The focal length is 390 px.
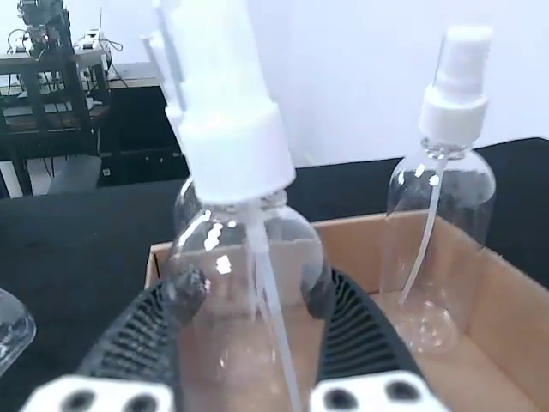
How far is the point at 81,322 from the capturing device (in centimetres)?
20.6

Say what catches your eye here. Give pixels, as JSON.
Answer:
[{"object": "bottle", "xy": [244, 249]}]

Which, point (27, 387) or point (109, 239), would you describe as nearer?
point (27, 387)

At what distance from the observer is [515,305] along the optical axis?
0.16 meters

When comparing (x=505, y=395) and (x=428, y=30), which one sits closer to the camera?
(x=505, y=395)

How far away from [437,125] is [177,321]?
11.9 centimetres

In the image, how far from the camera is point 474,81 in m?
0.14

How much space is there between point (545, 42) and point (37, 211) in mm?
543

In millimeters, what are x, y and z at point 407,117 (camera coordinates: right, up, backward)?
(254, 157, -718)

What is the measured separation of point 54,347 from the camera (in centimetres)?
19.3

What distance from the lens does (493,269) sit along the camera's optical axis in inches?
6.53

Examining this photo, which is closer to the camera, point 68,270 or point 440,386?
point 440,386

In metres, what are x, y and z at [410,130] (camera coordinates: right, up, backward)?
(0.258, 0.132, -0.716)

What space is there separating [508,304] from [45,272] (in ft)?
0.83

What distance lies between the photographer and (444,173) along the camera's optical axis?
158 millimetres

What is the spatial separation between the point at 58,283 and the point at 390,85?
68.9 cm

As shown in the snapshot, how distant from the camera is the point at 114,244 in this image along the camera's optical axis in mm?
265

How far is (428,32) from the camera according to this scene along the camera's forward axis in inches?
24.55
